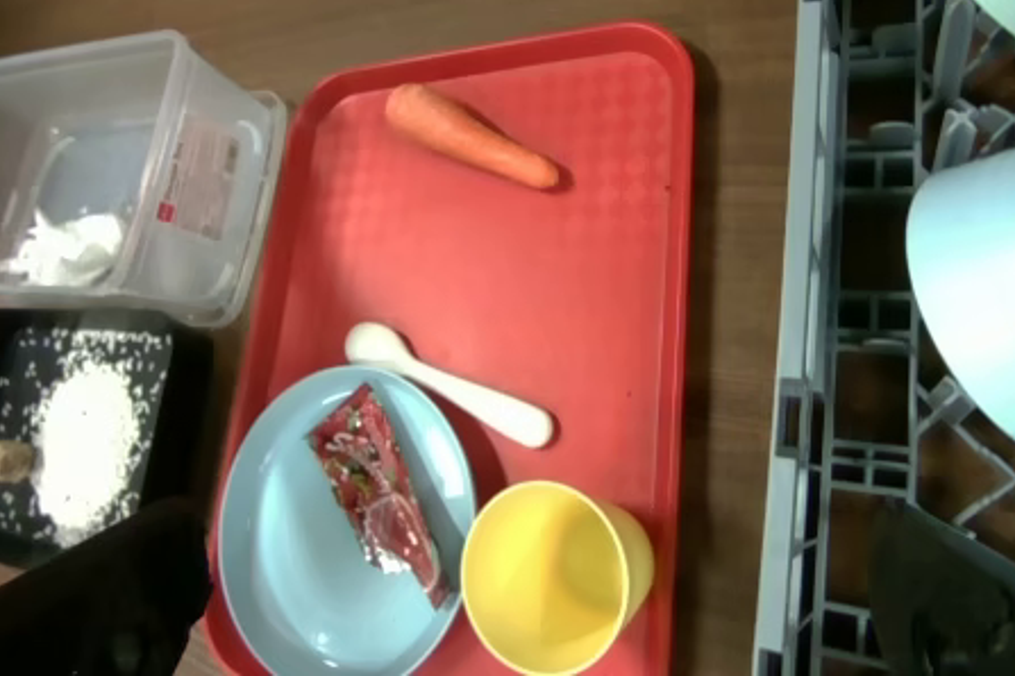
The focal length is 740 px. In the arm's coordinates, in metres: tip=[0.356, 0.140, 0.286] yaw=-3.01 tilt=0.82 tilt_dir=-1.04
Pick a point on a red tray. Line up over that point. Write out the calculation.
Red tray: at (527, 280)
Where the gripper would land: (771, 511)
Error right in the picture ≈ -0.129 m
Error up in the picture ≈ 0.131 m
Picture right, in the arm's axes = (cos(yaw), sin(yaw)) = (cos(-3.01), sin(-3.01)) = (-0.991, -0.131)
Picture up, in the arm's axes = (-sin(yaw), cos(yaw)) = (0.131, -0.991)
Move = error right * picture right + error up * picture up = -0.129 * (-0.991, -0.131) + 0.131 * (0.131, -0.991) = (0.145, -0.113) m
New position = tip + move = (0.356, 0.140) + (0.145, -0.113) = (0.501, 0.027) m
Distance to move = sqrt(0.145^2 + (-0.113)^2) = 0.184 m
Already lined up (within 0.02 m)? 0.184 >= 0.02, so no
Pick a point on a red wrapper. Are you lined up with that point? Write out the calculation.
Red wrapper: at (355, 448)
Where the gripper would land: (771, 511)
Error right in the picture ≈ -0.239 m
Error up in the picture ≈ 0.035 m
Picture right, in the arm's axes = (cos(yaw), sin(yaw)) = (cos(-3.01), sin(-3.01)) = (-0.991, -0.131)
Picture up, in the arm's axes = (-sin(yaw), cos(yaw)) = (0.131, -0.991)
Move = error right * picture right + error up * picture up = -0.239 * (-0.991, -0.131) + 0.035 * (0.131, -0.991) = (0.241, -0.003) m
New position = tip + move = (0.356, 0.140) + (0.241, -0.003) = (0.597, 0.137) m
Distance to move = sqrt(0.241^2 + (-0.003)^2) = 0.241 m
Lined up (within 0.02 m)? 0.241 >= 0.02, so no
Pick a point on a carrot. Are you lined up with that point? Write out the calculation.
Carrot: at (428, 116)
Where the gripper would land: (771, 511)
Error right in the picture ≈ -0.184 m
Error up in the picture ≈ 0.235 m
Picture right, in the arm's axes = (cos(yaw), sin(yaw)) = (cos(-3.01), sin(-3.01)) = (-0.991, -0.131)
Picture up, in the arm's axes = (-sin(yaw), cos(yaw)) = (0.131, -0.991)
Move = error right * picture right + error up * picture up = -0.184 * (-0.991, -0.131) + 0.235 * (0.131, -0.991) = (0.213, -0.209) m
New position = tip + move = (0.356, 0.140) + (0.213, -0.209) = (0.569, -0.069) m
Distance to move = sqrt(0.213^2 + (-0.209)^2) = 0.298 m
Lined up (within 0.02 m)? 0.298 >= 0.02, so no
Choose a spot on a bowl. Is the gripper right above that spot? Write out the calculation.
Bowl: at (337, 618)
Where the gripper would land: (771, 511)
Error right in the picture ≈ -0.251 m
Error up in the picture ≈ -0.062 m
Picture right, in the arm's axes = (cos(yaw), sin(yaw)) = (cos(-3.01), sin(-3.01)) = (-0.991, -0.131)
Picture up, in the arm's axes = (-sin(yaw), cos(yaw)) = (0.131, -0.991)
Move = error right * picture right + error up * picture up = -0.251 * (-0.991, -0.131) + (-0.062) * (0.131, -0.991) = (0.241, 0.094) m
New position = tip + move = (0.356, 0.140) + (0.241, 0.094) = (0.597, 0.234) m
Distance to move = sqrt(0.241^2 + 0.094^2) = 0.259 m
Lined up (within 0.02 m)? 0.259 >= 0.02, so no
